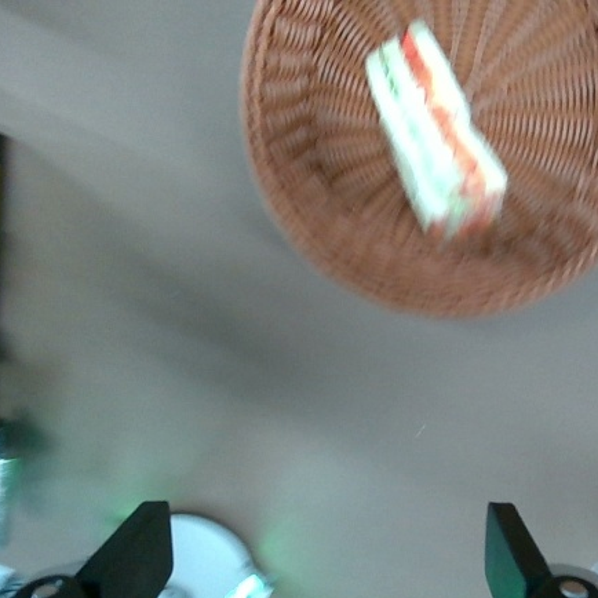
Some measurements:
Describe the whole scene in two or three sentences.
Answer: The slightly blurry view looks down on a plain grey surface with a round brown woven basket at the top right, holding what looks like a sandwich with red and green filling. Two black gripper fingers reach in at the bottom, and a round white object sits near the left one. Some dark and shiny items are partly visible along the left edge, and there are faint green glows on the surface.
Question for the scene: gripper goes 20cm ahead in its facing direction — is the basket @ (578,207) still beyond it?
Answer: yes
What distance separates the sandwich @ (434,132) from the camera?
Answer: 31.8cm
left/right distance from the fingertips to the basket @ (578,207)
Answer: 17.0cm to the right
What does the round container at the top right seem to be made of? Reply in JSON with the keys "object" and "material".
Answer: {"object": "round container", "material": "woven wicker"}
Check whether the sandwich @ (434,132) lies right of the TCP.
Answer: yes
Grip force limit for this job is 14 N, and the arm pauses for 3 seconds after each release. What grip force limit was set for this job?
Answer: The grip force limit is 14 N.
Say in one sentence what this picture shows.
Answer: A sandwich-like item lies in a brown woven basket on a grey surface, with two dark gripper fingers at the bottom edge.
